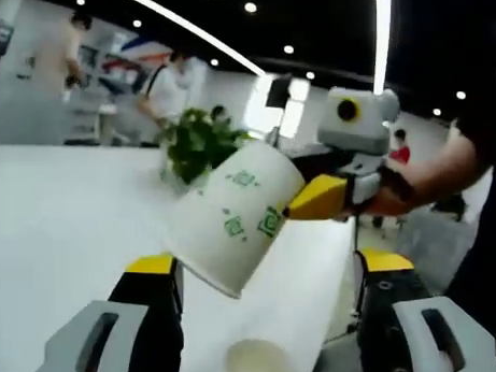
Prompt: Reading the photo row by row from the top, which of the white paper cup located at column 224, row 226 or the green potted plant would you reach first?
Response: the green potted plant

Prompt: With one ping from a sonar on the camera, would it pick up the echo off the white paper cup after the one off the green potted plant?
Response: no

